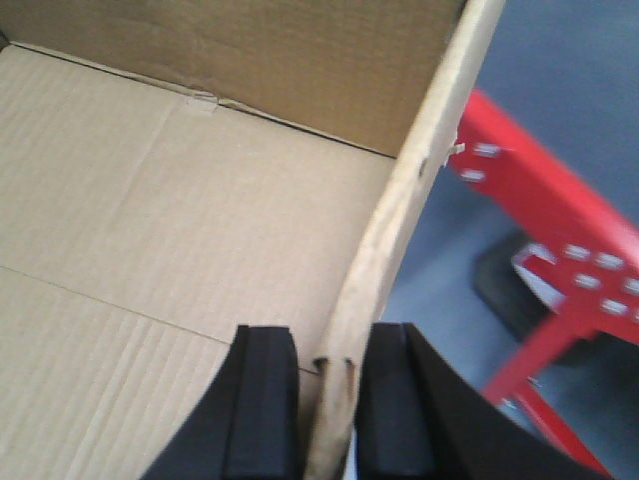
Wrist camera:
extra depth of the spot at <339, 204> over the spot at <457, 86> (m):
0.178
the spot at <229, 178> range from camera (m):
0.315
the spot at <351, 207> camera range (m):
0.305
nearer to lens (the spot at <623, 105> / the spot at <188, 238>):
spot at <188, 238>
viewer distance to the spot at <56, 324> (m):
0.281
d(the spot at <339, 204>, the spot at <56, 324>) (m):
0.177
